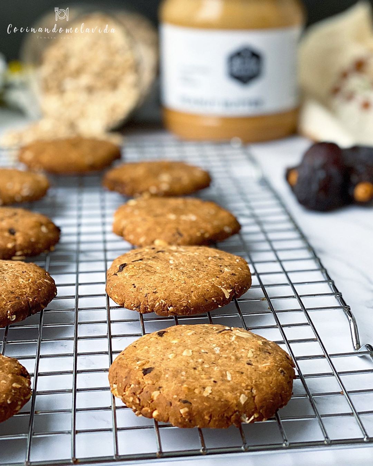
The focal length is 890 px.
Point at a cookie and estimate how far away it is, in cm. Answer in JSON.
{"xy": [202, 375], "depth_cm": 36.8}
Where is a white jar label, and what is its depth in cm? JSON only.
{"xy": [229, 70], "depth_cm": 60.3}
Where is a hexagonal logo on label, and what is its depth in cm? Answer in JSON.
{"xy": [245, 65], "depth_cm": 60.1}
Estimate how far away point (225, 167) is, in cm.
57.7
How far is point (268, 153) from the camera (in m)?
0.614
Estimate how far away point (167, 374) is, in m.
0.368
